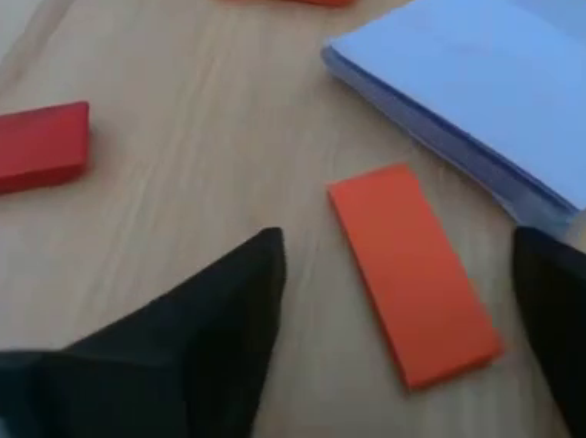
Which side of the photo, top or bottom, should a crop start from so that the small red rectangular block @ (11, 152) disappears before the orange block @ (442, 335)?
Top
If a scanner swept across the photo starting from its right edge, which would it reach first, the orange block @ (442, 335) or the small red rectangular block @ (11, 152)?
The orange block
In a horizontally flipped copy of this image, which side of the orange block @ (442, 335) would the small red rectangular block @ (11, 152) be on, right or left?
Right
